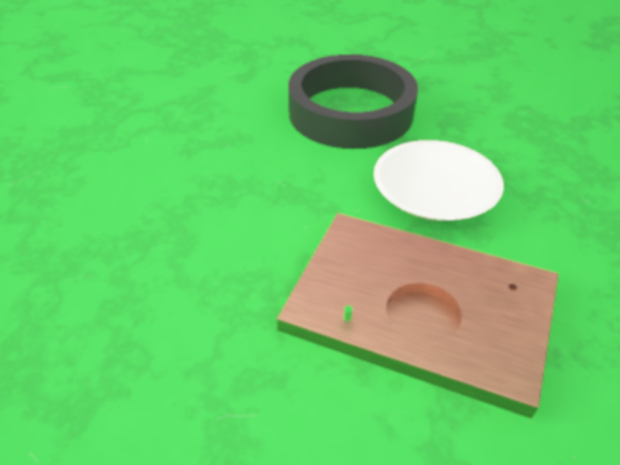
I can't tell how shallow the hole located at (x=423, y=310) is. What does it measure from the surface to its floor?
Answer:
About 0.8 centimeters.
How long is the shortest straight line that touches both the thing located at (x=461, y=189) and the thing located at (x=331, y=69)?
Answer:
About 2.2 centimeters.
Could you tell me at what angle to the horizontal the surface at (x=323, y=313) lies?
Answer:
About 0°.
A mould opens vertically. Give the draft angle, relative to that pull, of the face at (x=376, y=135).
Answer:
About 0°.
